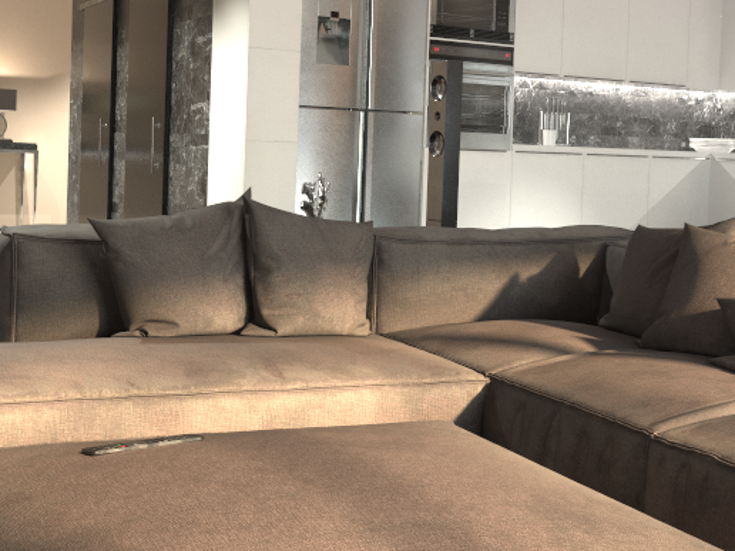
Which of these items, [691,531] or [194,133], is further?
[194,133]

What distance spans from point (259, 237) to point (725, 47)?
6643 mm

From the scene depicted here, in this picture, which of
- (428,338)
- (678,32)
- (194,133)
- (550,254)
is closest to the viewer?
(428,338)

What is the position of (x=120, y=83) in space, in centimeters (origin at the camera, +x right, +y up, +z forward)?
(-186, 145, 934)

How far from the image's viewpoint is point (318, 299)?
3.44 metres

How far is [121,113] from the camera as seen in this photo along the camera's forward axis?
9299mm

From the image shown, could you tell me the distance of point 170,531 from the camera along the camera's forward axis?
1.69m

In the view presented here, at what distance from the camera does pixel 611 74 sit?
8615mm

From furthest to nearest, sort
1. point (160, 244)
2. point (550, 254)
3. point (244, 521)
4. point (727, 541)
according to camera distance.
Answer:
point (550, 254)
point (160, 244)
point (727, 541)
point (244, 521)

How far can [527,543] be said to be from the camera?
1.73m

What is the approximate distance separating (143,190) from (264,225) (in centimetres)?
532

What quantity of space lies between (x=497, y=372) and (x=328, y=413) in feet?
1.57

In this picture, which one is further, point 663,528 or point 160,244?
point 160,244

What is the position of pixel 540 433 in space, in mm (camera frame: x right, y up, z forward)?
(398, -362, 2918)

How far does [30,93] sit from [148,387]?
10.7 m

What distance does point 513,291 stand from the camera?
12.9 ft

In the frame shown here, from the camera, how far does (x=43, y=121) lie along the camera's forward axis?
42.5 feet

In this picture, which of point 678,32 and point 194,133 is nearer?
point 194,133

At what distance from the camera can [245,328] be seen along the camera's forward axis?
11.1 feet

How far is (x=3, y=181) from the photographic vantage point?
12.8 m

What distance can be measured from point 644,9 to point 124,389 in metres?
6.77

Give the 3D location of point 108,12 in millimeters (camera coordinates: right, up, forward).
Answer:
(-1980, 2020, 9494)

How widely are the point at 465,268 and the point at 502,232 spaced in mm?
258
